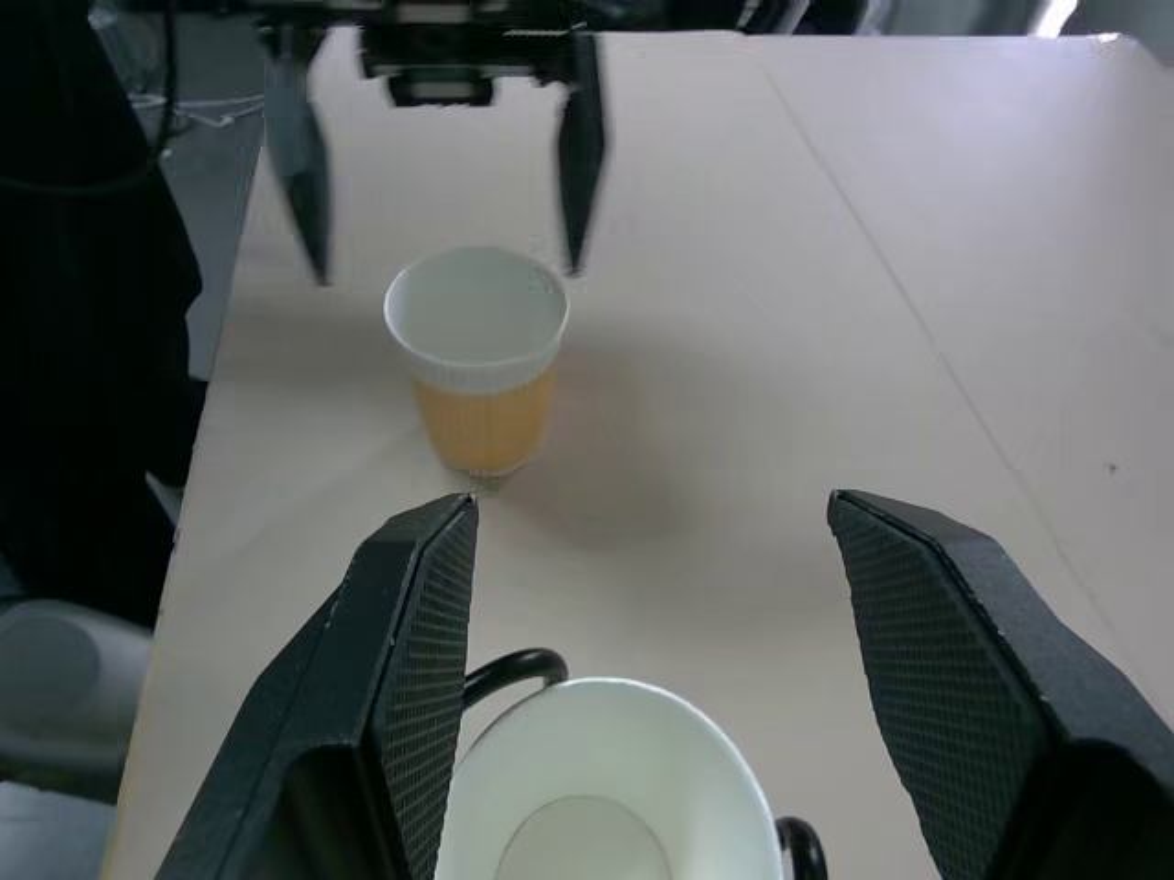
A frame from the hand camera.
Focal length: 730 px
**In this image, is the paper cup at (474, 316) narrower than 40 millimetres?
(1) Yes
(2) No**
2

**From the image, estimate how long the paper cup at (474, 316) really is.
(1) 94 millimetres
(2) 22 millimetres
(3) 46 millimetres
(4) 11 millimetres**
1

**Tell me the distance between the camera and the paper cup at (474, 316).
(1) 98 millimetres
(2) 143 millimetres
(3) 208 millimetres
(4) 302 millimetres**
4

